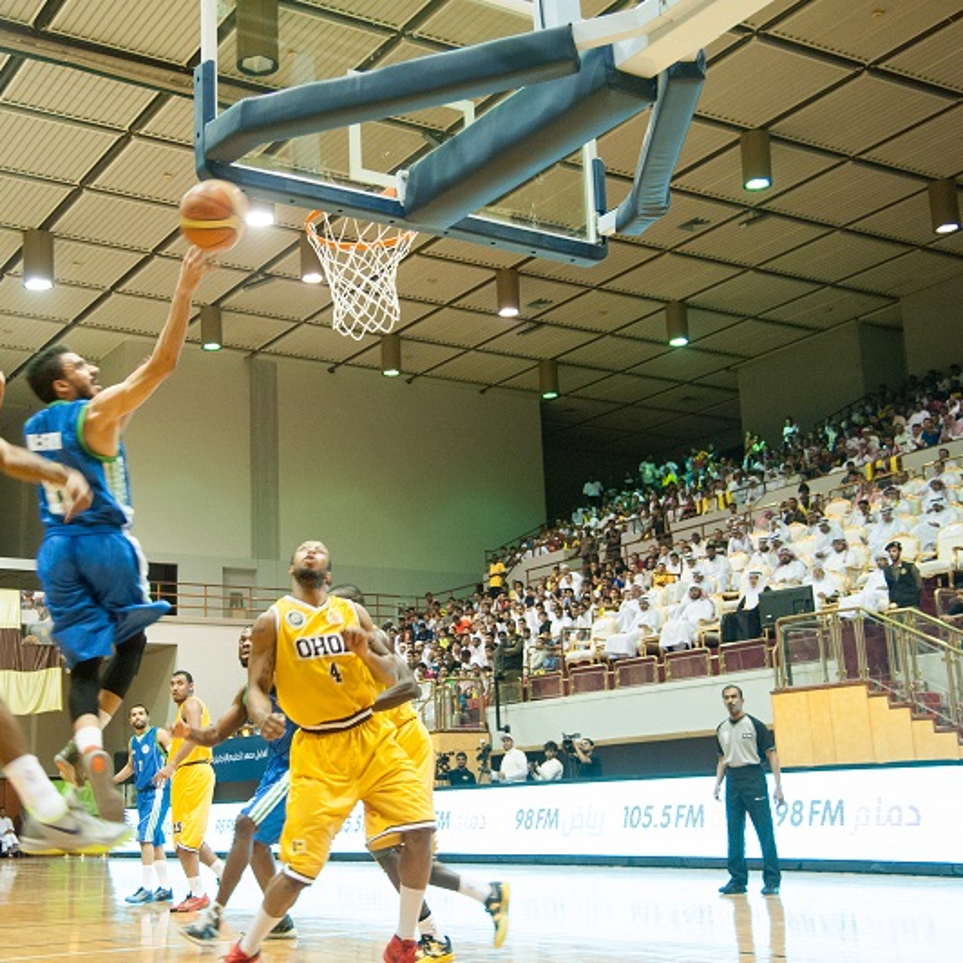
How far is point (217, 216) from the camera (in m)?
4.945
